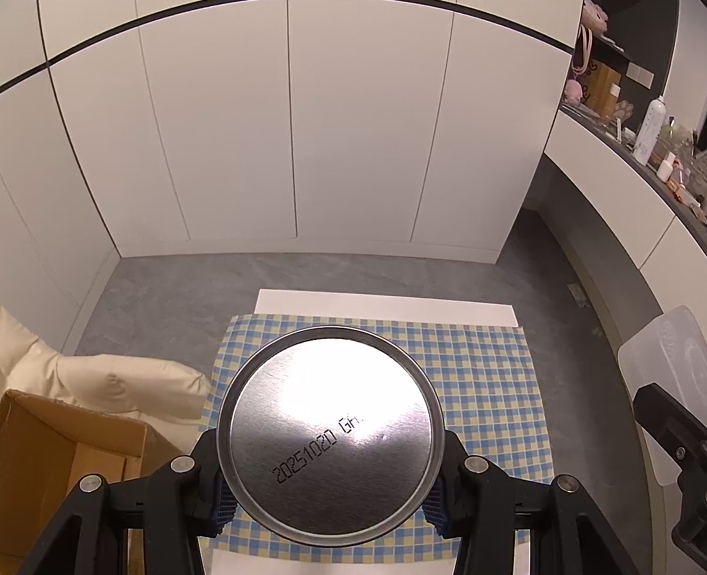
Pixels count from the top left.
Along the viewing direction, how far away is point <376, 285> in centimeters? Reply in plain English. Along the camera's viewing axis, point <376, 285> is 135.4 cm out.
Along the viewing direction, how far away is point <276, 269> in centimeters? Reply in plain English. Along the camera's viewing axis, point <276, 269> is 136.8 cm out.
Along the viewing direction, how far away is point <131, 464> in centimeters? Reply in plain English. Along the camera's viewing axis, point <131, 464> is 41.8 cm out.
